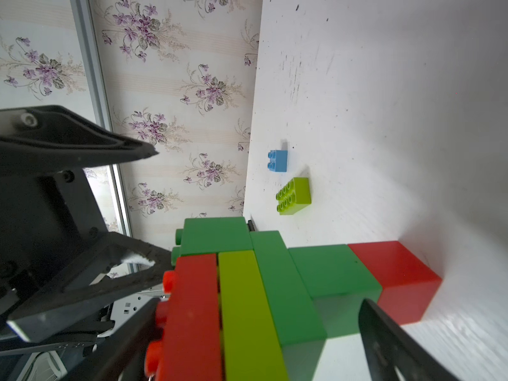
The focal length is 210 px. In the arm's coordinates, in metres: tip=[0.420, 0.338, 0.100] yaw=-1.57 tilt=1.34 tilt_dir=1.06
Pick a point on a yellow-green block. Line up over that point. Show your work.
Yellow-green block: pixel (241, 297)
Where the gripper would land: (390, 293)
Offset right in the image ~ 0.009 m (as if seen from straight overhead; perspective puts the point's pixel left of the landing spot)
Offset up in the image ~ 0.011 m
Image right, in the arm's axes = (cos(yaw), sin(yaw)) = (cos(-1.57), sin(-1.57)) = (0.001, -1.000)
Image up, in the arm's axes = (-sin(yaw), cos(yaw)) = (1.000, 0.001)
Move = offset right * image right + offset up * image up = 0.009 * (0.001, -1.000) + 0.011 * (1.000, 0.001) = (0.011, -0.009) m
Target = tip + move = (0.420, 0.338) + (0.011, -0.009) = (0.431, 0.329) m
Distance to move = sqrt(0.011**2 + (-0.009)**2) = 0.014 m
Lined up before moving (within 0.02 m)? 0.014 < 0.02, so yes
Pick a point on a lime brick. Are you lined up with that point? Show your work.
Lime brick: pixel (295, 196)
Where the gripper would land: (390, 293)
Offset right in the image ~ -0.136 m
Offset up in the image ~ 0.049 m
Image right, in the arm's axes = (cos(yaw), sin(yaw)) = (cos(-1.57), sin(-1.57)) = (0.001, -1.000)
Image up, in the arm's axes = (-sin(yaw), cos(yaw)) = (1.000, 0.001)
Move = offset right * image right + offset up * image up = -0.136 * (0.001, -1.000) + 0.049 * (1.000, 0.001) = (0.049, 0.136) m
Target = tip + move = (0.420, 0.338) + (0.049, 0.136) = (0.469, 0.474) m
Distance to move = sqrt(0.049**2 + 0.136**2) = 0.145 m
Lined up (within 0.02 m)? 0.145 >= 0.02, so no
